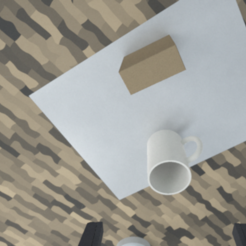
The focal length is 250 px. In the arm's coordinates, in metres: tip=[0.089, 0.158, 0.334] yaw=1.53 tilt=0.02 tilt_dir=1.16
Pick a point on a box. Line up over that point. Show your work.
Box: pixel (151, 64)
Where the gripper would land: (153, 77)
Error right in the picture ≈ -0.003 m
Error up in the picture ≈ 0.017 m
Picture right, in the arm's axes = (cos(yaw), sin(yaw)) = (cos(1.53), sin(1.53)) = (0.041, 0.999)
Picture up, in the arm's axes = (-sin(yaw), cos(yaw)) = (-0.999, 0.041)
Move = error right · picture right + error up · picture up = -0.003 · (0.041, 0.999) + 0.017 · (-0.999, 0.041) = (-0.017, -0.002) m
Goal = tip + move = (0.089, 0.158) + (-0.017, -0.002) = (0.072, 0.156) m
Distance to move = √((-0.017)² + (-0.002)²) = 0.017 m
Lined up to begin with (within 0.02 m)? 0.017 < 0.02, so yes
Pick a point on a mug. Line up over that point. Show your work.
Mug: pixel (170, 171)
Where the gripper would land: (153, 77)
Error right in the picture ≈ 0.038 m
Error up in the picture ≈ -0.203 m
Picture right, in the arm's axes = (cos(yaw), sin(yaw)) = (cos(1.53), sin(1.53)) = (0.041, 0.999)
Picture up, in the arm's axes = (-sin(yaw), cos(yaw)) = (-0.999, 0.041)
Move = error right · picture right + error up · picture up = 0.038 · (0.041, 0.999) + (-0.203) · (-0.999, 0.041) = (0.204, 0.030) m
Goal = tip + move = (0.089, 0.158) + (0.204, 0.030) = (0.293, 0.188) m
Distance to move = √(0.204² + 0.030²) = 0.206 m
Lined up to begin with (within 0.02 m)? 0.206 ≥ 0.02, so no
